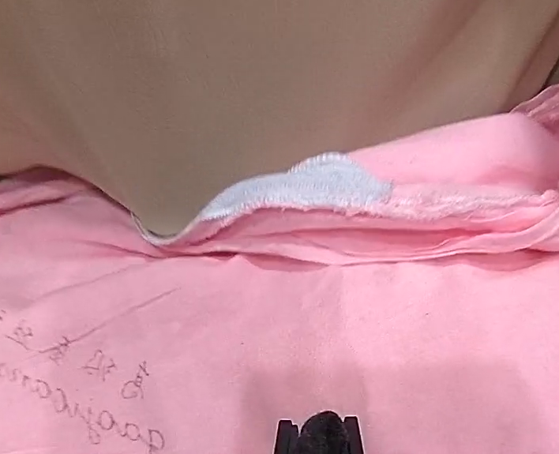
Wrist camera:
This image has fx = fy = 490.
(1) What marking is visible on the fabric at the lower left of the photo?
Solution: Faint, mirrored handwritten-style lettering
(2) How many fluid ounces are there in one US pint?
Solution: 16 US fluid ounces
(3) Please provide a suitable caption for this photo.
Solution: A pink cloth bearing faint lettering lies beneath a beige fabric, with a light grey patch along its folded edge.
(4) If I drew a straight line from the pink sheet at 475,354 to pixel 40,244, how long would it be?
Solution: roughly 18.5 cm
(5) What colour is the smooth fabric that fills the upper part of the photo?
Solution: The smooth fabric in the upper part of the photo is brownish beige.
